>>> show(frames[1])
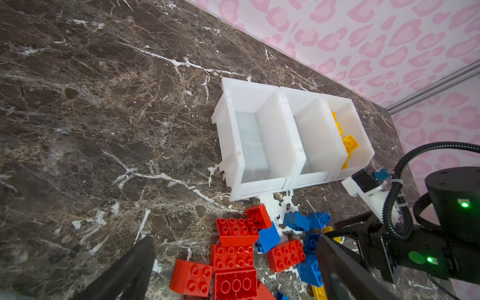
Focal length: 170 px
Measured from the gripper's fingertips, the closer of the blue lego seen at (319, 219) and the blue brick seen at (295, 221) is the blue brick.
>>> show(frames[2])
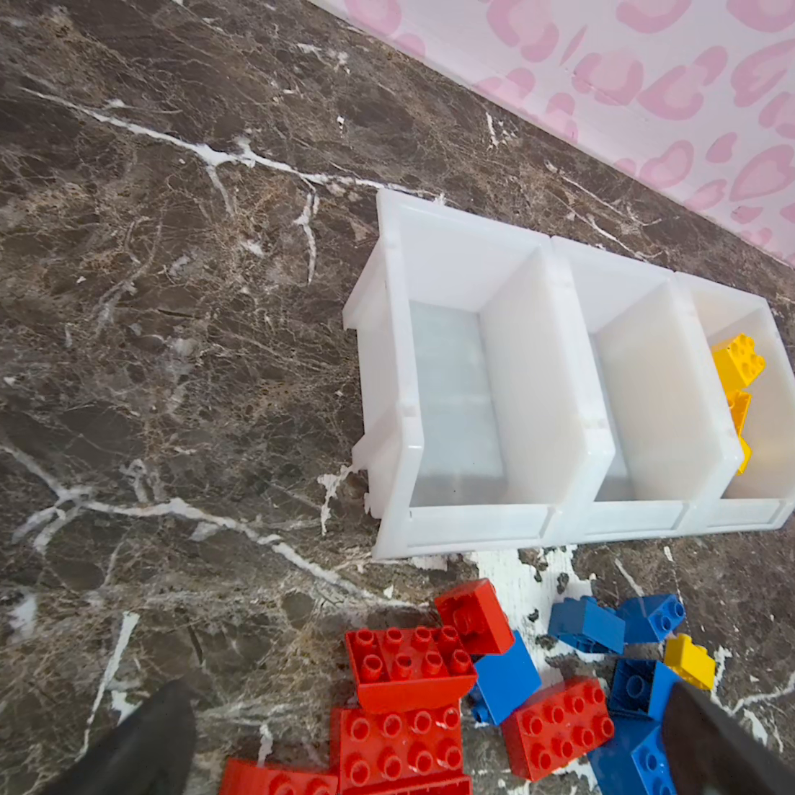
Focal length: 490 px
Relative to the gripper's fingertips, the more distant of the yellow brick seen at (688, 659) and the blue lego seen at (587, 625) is the yellow brick.
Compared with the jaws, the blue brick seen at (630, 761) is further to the right in the image.
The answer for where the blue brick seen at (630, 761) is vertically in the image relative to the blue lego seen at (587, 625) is down.
